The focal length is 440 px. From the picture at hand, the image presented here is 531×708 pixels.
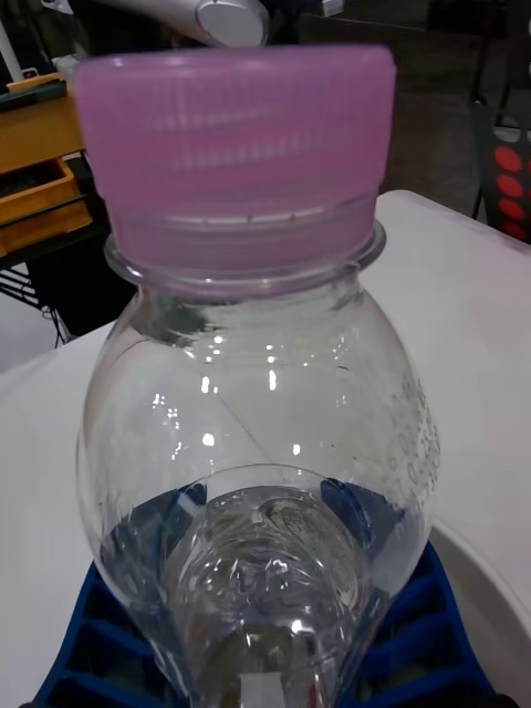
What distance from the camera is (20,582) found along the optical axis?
463 millimetres

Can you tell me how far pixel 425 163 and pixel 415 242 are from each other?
7.826 feet

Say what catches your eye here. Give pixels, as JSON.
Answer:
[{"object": "plastic bottle", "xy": [260, 443]}, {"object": "pink cap", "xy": [235, 145]}]

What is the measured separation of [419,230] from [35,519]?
785 millimetres

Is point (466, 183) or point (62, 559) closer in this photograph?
point (62, 559)

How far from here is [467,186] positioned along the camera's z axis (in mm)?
2520

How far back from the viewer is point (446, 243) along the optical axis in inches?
31.11

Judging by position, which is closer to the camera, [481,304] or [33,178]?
[481,304]

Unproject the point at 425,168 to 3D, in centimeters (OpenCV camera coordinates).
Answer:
(104.7, -120.1, 274.5)

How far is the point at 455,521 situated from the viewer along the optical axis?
0.459 metres

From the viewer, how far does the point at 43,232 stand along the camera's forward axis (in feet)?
3.180

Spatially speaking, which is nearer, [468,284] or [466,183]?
[468,284]

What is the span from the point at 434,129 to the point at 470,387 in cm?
327.0

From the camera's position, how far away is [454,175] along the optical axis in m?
2.637

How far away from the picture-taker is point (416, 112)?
11.285 feet

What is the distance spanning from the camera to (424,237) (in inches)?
31.97

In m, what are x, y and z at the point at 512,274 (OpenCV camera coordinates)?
(0.417, -0.136, 0.713)

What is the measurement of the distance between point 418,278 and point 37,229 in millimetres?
811
